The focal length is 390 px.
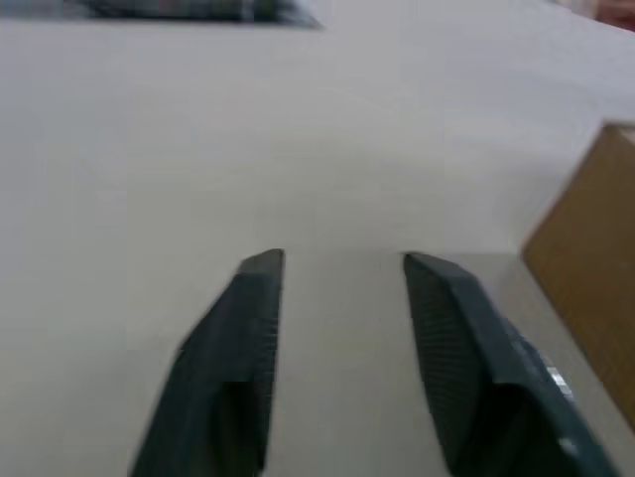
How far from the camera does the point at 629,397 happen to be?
4.35 inches

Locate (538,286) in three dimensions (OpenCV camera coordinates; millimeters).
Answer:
(84, 18, 147)

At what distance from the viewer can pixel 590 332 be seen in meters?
0.123

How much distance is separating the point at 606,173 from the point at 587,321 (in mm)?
53

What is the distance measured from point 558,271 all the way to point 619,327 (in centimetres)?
2.8

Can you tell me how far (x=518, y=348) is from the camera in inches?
2.41

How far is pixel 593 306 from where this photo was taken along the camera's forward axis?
12.2cm

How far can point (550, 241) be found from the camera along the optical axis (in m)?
0.141

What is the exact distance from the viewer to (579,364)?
0.409 ft

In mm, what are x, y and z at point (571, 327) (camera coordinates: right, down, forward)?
(86, 30, 131)

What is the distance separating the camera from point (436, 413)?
0.214 ft

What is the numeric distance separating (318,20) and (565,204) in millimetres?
298

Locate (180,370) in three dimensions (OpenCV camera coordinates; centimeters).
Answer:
(-2.3, 2.1, 6.4)

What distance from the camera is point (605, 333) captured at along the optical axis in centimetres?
11.7

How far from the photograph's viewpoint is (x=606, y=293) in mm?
117

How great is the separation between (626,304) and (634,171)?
0.049m
